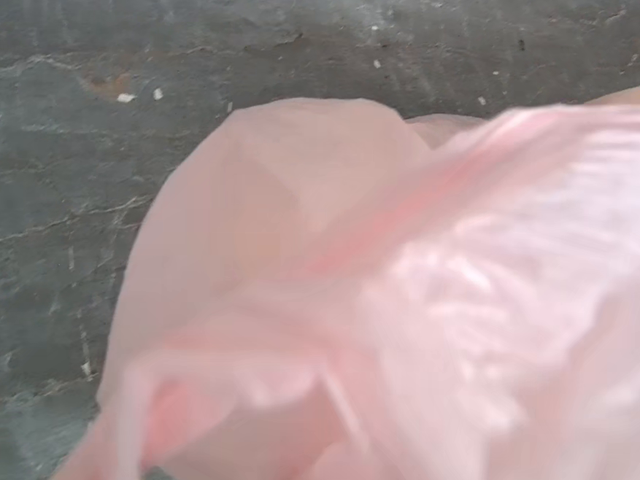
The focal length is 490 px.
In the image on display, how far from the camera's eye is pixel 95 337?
0.200m

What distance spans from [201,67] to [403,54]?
0.121 meters

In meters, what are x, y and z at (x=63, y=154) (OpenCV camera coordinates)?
(-0.108, -0.035, 0.215)

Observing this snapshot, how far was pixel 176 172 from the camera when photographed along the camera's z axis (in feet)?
0.736

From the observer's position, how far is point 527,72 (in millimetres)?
318

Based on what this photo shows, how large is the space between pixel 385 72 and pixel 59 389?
215mm

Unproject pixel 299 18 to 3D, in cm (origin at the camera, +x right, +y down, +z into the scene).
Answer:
(-1.1, -11.8, 27.2)

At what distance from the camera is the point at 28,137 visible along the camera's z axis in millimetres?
213

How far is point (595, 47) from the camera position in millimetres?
350

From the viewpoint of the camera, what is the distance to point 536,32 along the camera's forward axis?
33.4 centimetres

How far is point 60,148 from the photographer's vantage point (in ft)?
0.706

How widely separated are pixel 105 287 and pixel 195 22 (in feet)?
0.435

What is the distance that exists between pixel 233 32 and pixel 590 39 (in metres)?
0.271

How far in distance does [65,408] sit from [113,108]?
11.9 centimetres

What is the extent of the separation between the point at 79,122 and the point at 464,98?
212 mm

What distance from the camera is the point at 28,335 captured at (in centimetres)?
19.4

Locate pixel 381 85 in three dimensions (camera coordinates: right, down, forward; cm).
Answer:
(3.6, -8.4, 27.6)

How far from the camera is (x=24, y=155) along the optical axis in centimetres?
21.0
